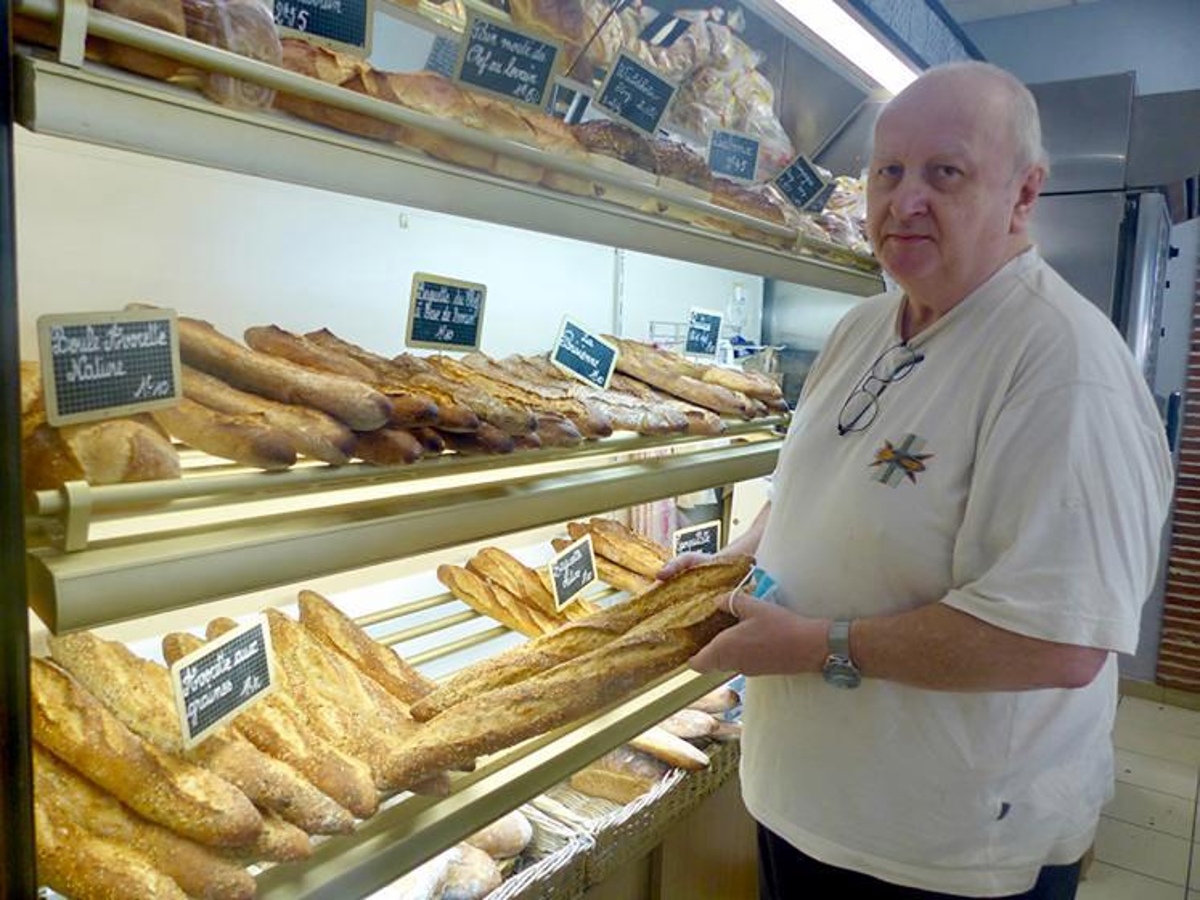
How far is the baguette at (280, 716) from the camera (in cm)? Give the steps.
Edge pixels: (170, 633), (373, 814)
Physical size ≈ 38.9 cm
Size in the image = √((373 - 170)² + (814 - 633)²) = 272 px
Focal length ≈ 870 px
Depth = focal length × physical size / size in the image = 870 × 38.9 / 272 = 124.4 cm
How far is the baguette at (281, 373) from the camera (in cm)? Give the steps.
Edge pixels: (179, 339), (390, 420)
Physical size ≈ 32.4 cm
Size in the image = √((390 - 179)² + (420 - 339)²) = 226 px
Depth = focal length × physical size / size in the image = 870 × 32.4 / 226 = 124.7 cm
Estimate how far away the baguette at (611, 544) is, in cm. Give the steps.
Edge pixels: (570, 522), (659, 572)
Physical size ≈ 28.4 cm
Size in the image = √((659 - 570)² + (572 - 522)²) = 102 px
Depth = focal length × physical size / size in the image = 870 × 28.4 / 102 = 242.2 cm
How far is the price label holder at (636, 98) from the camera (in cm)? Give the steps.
Edge pixels: (606, 76), (667, 110)
Physical size ≈ 13.6 cm
Size in the image = √((667 - 606)² + (110 - 76)²) = 70 px
Depth = focal length × physical size / size in the image = 870 × 13.6 / 70 = 169.0 cm
